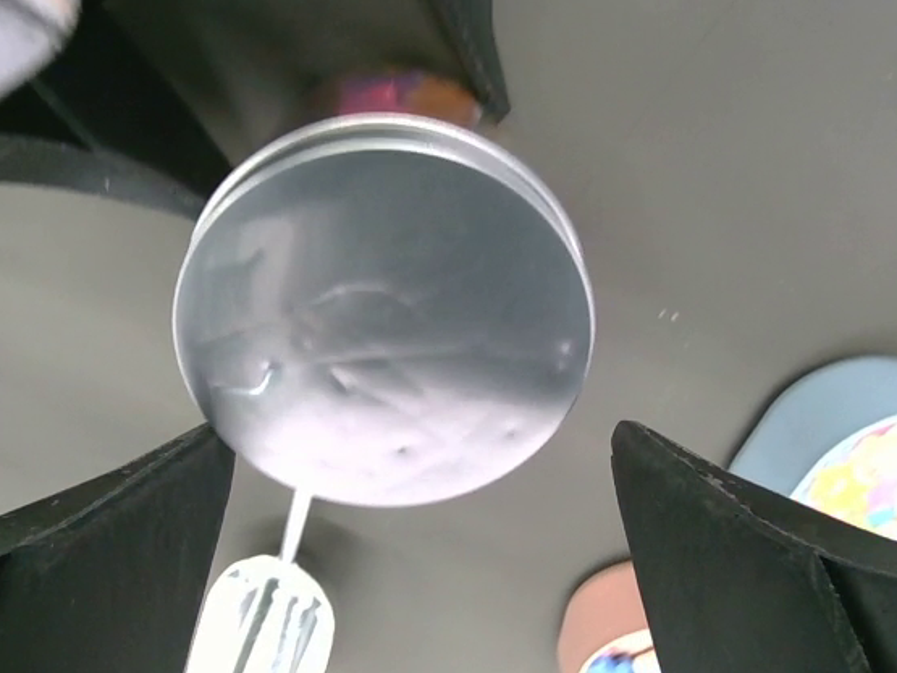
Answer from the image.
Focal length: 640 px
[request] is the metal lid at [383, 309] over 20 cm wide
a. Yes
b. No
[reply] b. No
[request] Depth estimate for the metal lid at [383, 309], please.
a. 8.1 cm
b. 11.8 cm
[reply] b. 11.8 cm
